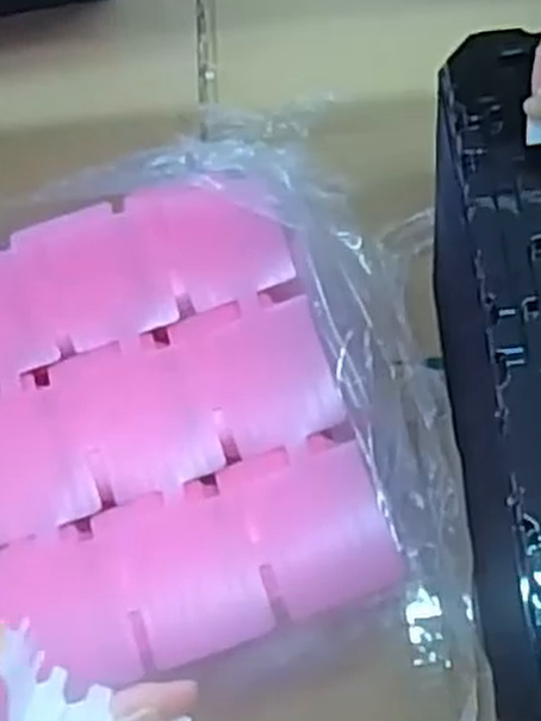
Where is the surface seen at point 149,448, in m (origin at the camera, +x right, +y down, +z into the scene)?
(-0.076, 0.056, 0.608)

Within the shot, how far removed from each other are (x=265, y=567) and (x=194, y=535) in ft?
0.163

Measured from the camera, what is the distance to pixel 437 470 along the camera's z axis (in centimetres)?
60.2

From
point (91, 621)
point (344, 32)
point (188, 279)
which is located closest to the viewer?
point (91, 621)

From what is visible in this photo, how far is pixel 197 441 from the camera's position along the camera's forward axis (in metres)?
0.606

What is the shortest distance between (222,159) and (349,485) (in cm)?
24.8

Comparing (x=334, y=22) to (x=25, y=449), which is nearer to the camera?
(x=25, y=449)

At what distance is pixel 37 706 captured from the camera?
1.253 ft

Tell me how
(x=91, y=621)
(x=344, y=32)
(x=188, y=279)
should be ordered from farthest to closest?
(x=344, y=32)
(x=188, y=279)
(x=91, y=621)

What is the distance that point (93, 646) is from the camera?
1.864ft

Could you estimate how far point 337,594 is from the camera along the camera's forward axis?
1.823 feet

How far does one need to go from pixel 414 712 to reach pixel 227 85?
52.3 cm

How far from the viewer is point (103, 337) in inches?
24.99

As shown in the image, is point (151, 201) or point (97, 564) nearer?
point (97, 564)

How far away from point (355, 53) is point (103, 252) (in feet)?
1.043

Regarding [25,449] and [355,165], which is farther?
[355,165]

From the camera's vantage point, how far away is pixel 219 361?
2.036 feet

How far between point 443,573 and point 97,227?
33.0cm

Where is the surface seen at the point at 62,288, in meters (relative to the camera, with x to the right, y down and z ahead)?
(-0.138, -0.048, 0.648)

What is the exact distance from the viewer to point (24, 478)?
60.9cm

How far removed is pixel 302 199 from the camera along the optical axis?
0.656 m

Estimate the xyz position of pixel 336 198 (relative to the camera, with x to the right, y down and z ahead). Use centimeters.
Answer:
(4.7, -11.4, 66.6)

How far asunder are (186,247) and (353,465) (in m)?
0.189
